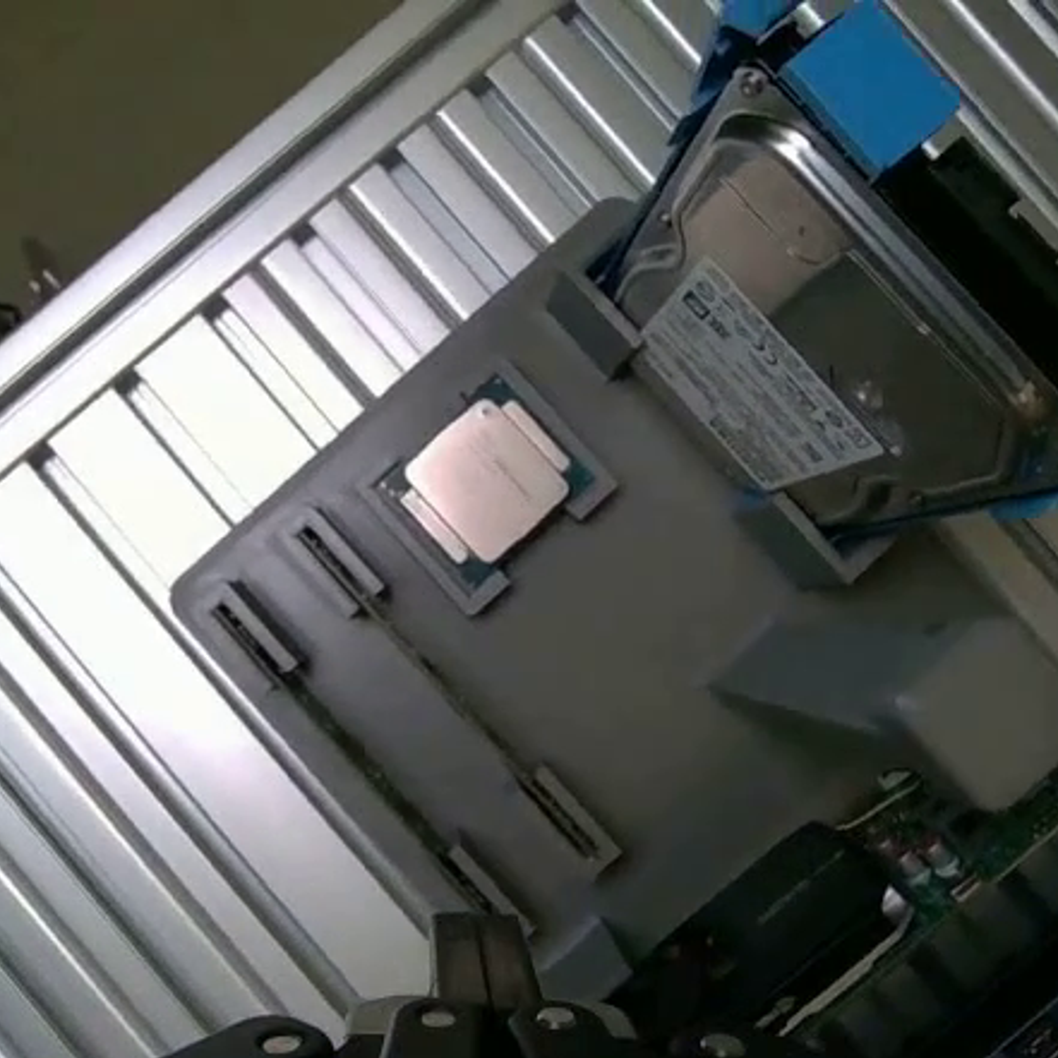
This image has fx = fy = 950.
### Before I do anything, I need to know how wide the processor chip located at (x=490, y=478) is. (Unit: millimetres) Answer in a sentence.
A gripper closing on the processor chip located at (x=490, y=478) needs an opening of about 49 millimeters.

### What's the depth of the silver hard drive located at (x=826, y=361) in this frame in millimetres? Answer in a sentence.
The silver hard drive located at (x=826, y=361) lies at roughly 208 millimeters from the camera.

### Tell me the distance between the camera and the processor chip located at (x=490, y=478). (Unit: millimetres) Answer in a sentence.
The distance between the lens and the processor chip located at (x=490, y=478) is 301 millimeters.

